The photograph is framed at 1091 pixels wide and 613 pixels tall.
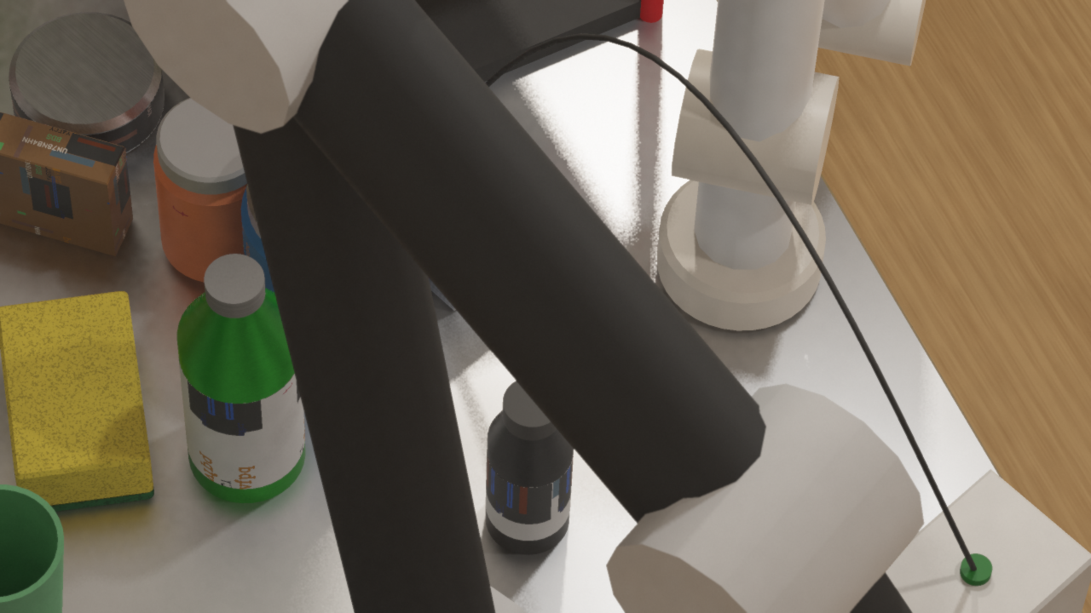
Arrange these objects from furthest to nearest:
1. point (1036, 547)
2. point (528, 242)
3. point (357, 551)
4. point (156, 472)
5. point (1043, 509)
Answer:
point (1043, 509) → point (156, 472) → point (1036, 547) → point (357, 551) → point (528, 242)

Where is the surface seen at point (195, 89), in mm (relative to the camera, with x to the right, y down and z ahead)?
(-135, -84, 1533)

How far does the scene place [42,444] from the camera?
2064 mm

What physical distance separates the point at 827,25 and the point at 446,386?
0.491 metres

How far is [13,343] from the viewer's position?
82.59 inches

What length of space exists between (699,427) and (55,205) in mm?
751

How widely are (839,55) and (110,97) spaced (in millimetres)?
1161

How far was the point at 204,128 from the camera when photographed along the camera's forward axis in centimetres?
210.4

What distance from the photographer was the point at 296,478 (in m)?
2.102

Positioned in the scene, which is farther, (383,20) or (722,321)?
(722,321)

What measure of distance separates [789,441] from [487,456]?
1.837 ft

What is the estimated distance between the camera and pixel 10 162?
213.2 cm

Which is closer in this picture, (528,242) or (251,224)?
(528,242)

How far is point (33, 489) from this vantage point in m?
2.064

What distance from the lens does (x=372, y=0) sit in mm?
1496

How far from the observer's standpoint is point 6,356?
82.41 inches

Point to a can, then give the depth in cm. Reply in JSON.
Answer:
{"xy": [89, 79], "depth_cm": 220.0}

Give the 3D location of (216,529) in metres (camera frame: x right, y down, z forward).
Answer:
(-0.173, 0.117, 2.085)
